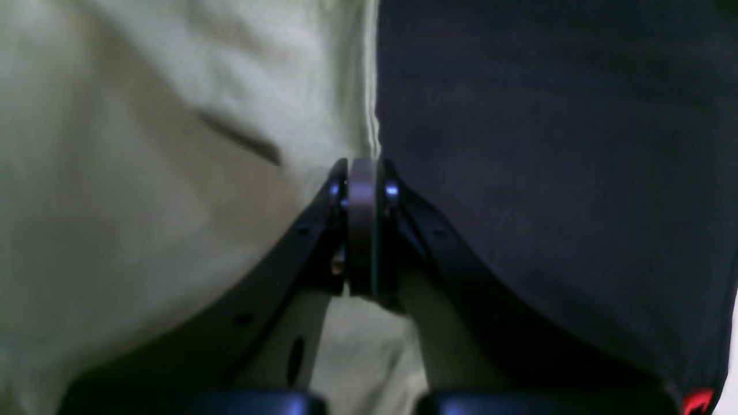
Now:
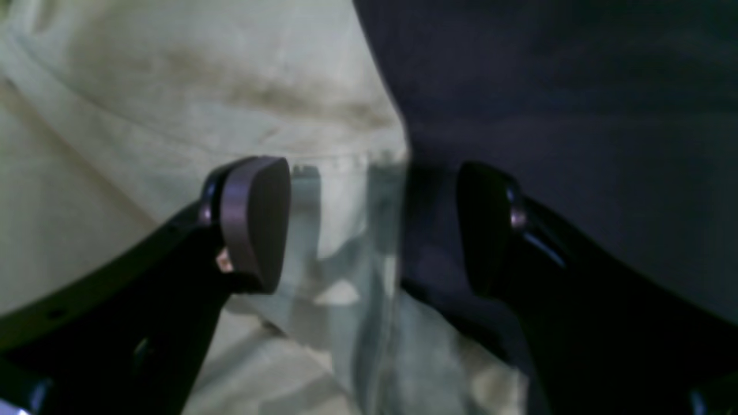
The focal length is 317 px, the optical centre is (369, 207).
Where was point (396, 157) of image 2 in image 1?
moved
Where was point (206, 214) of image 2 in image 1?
on the gripper
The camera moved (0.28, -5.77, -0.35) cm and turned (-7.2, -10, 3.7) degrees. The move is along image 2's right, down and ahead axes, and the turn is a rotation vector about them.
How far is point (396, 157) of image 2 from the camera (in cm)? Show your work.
Match in image 1: it moved, so can't triangulate
Depth ≈ 15.3 cm
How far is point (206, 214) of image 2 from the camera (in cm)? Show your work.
Match in image 1: it moves with the camera, so can't triangulate
Depth ≈ 7.4 cm
